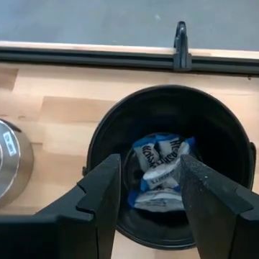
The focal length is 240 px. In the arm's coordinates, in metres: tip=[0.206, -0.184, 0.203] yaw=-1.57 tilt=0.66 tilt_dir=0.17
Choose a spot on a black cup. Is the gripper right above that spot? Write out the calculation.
Black cup: pixel (174, 162)
Spot straight below the gripper: (161, 185)
Gap right in the picture ~ 0.016 m
Gap up in the picture ~ 0.026 m
Picture right, in the arm's axes = (cos(yaw), sin(yaw)) = (cos(-1.57), sin(-1.57)) = (0.001, -1.000)
Picture up, in the arm's axes = (-sin(yaw), cos(yaw)) = (1.000, 0.001)
Move = gap right * picture right + gap up * picture up = 0.016 * (0.001, -1.000) + 0.026 * (1.000, 0.001) = (0.026, -0.016) m
Target = tip + move = (0.206, -0.184) + (0.026, -0.016) = (0.232, -0.200) m
Length of the move = sqrt(0.026**2 + (-0.016)**2) = 0.031 m
Lined up (within 0.02 m)? 0.031 >= 0.02, so no
